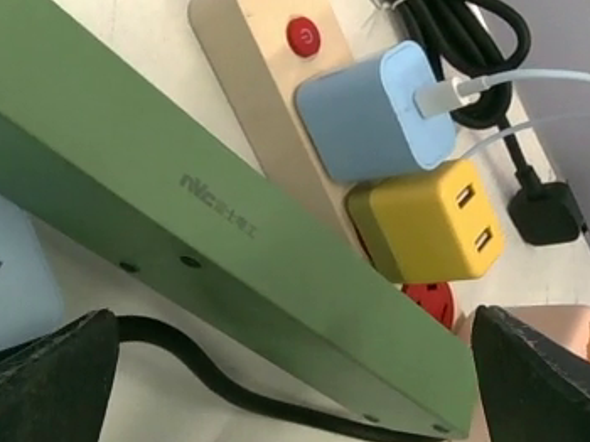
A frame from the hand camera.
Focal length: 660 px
Holding the gripper still, which way must the plug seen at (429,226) be shifted, right or left as the camera sees it, to end up at the gripper?
Left.
Were the plug dragged directly toward the gripper, would it drift right or left in this view?
Left.
